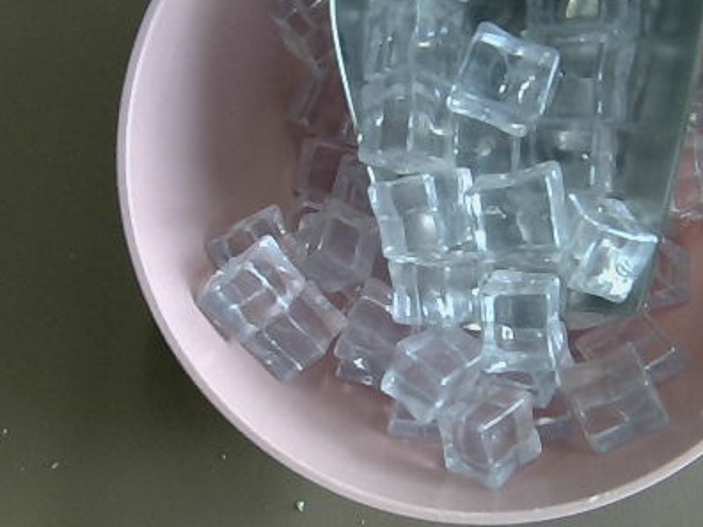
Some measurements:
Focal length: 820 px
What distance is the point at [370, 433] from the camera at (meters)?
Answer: 0.266 meters
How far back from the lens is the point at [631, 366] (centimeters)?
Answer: 24.2 centimeters
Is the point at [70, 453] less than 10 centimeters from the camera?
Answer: nope
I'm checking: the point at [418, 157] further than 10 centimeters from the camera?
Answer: yep
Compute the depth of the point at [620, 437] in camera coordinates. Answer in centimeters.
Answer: 24.1 centimeters
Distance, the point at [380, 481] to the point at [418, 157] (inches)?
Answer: 3.7 inches
